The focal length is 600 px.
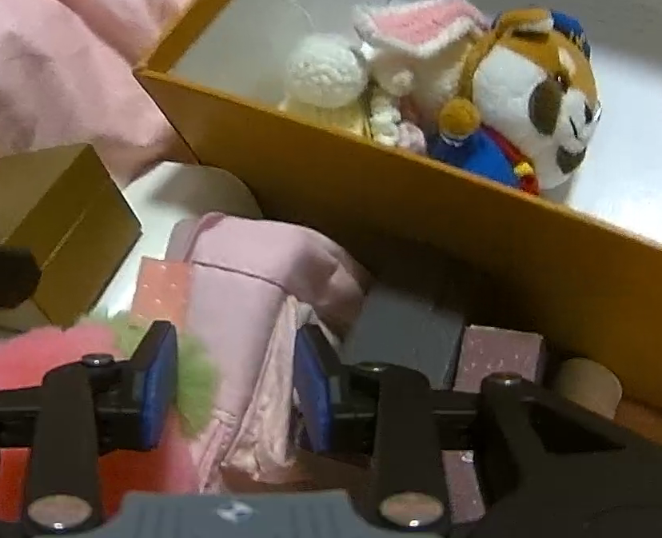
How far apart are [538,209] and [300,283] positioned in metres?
0.075

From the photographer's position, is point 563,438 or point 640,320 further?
point 640,320

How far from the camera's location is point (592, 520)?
58mm

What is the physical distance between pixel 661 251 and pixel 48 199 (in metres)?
0.183

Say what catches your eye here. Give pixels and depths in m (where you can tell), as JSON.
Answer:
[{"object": "white knitted bunny", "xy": [376, 65], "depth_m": 0.228}, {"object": "open orange box", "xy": [528, 249], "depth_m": 0.161}, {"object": "pink pouch", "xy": [248, 289], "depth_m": 0.177}, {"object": "brown plush tiger", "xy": [528, 97], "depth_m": 0.215}, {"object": "small brown cardboard box", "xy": [56, 217], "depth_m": 0.187}, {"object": "pink-and-green strawberry plush", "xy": [56, 353]}]

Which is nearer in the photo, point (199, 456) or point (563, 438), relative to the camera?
point (563, 438)

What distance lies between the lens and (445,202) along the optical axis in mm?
164

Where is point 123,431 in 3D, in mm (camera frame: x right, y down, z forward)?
(-33, 28, 92)

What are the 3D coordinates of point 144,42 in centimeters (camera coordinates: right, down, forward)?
(-8.0, -9.8, 23.7)

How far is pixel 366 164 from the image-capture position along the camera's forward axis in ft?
0.551

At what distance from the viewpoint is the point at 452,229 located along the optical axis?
174 mm

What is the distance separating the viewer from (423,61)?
22.5cm

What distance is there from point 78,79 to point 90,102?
12mm

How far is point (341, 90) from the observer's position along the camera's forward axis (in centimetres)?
22.1

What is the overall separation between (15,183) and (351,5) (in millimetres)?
183

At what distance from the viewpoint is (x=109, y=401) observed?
9.4cm

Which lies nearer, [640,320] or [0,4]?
[640,320]

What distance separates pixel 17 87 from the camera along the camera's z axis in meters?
0.216
